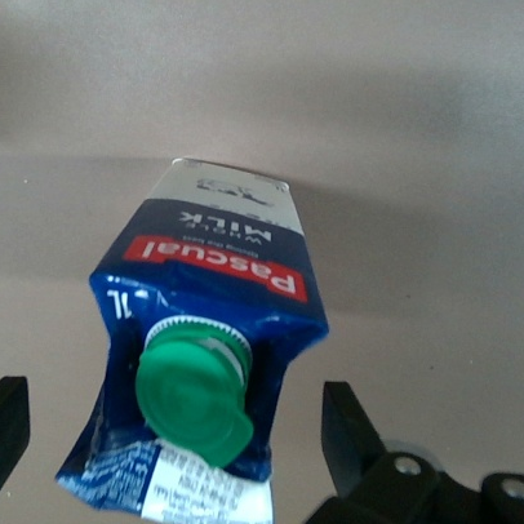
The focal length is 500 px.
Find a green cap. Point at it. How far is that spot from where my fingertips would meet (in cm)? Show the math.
Where the fingertips would meet: pixel (176, 408), depth ≈ 16.4 cm
Green cap: pixel (196, 359), depth ≈ 12.9 cm
Forward = object depth − fingertip depth = 12.9 − 16.4 = -3.5 cm
Right of the fingertips ≈ 0.7 cm
Down from the fingertips ≈ -2.6 cm
Straight-line distance = √(forward² + right² + down²) = √((-3.5)² + 0.7² + (-2.6)²) = 4.4 cm
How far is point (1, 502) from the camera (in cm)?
41.4
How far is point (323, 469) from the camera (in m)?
0.38
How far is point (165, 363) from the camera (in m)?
0.13
